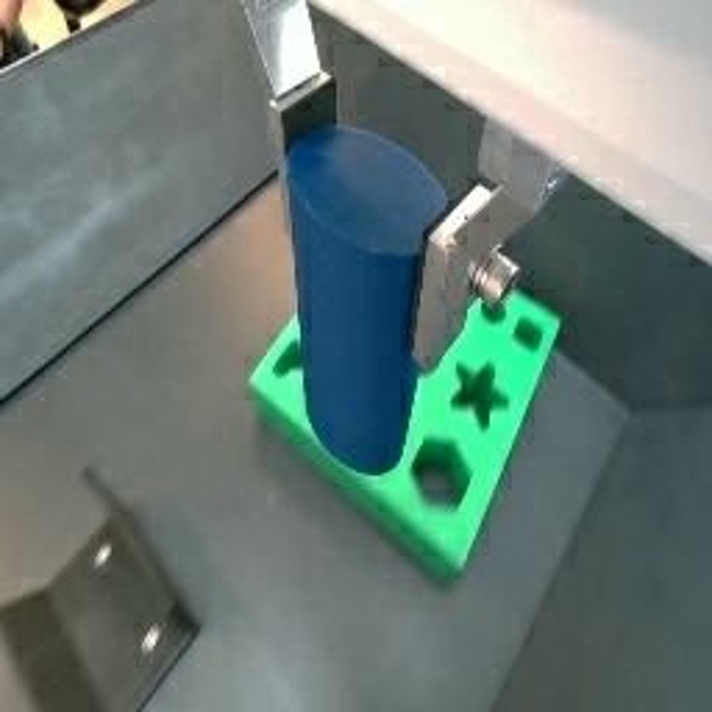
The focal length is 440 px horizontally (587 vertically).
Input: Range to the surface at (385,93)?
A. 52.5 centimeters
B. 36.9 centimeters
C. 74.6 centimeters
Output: A
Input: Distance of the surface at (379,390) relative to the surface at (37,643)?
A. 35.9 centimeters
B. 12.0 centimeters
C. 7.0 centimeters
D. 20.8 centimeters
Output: A
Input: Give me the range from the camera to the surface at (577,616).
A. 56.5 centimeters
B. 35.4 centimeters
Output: B
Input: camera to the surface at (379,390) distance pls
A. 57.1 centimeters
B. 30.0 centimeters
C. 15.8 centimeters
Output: C
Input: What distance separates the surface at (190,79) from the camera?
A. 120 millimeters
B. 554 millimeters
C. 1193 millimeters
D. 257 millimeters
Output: B
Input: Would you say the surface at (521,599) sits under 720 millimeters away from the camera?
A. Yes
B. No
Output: A
